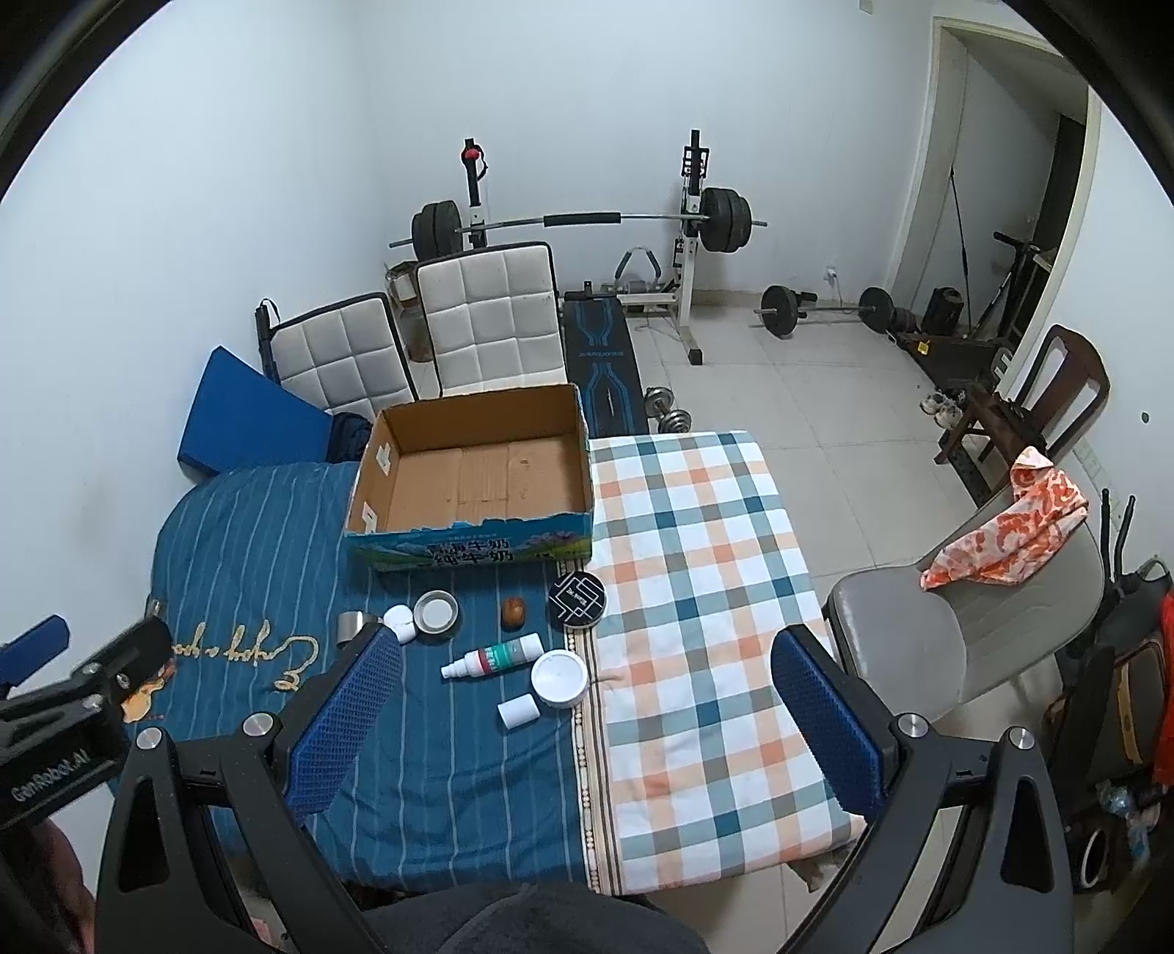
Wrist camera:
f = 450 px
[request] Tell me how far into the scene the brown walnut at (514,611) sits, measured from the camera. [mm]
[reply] 554 mm
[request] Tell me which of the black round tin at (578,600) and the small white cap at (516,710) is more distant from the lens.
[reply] the black round tin
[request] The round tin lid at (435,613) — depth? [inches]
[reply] 21.8 in
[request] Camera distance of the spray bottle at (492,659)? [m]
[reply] 0.509 m
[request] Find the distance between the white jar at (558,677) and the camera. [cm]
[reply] 49.0 cm
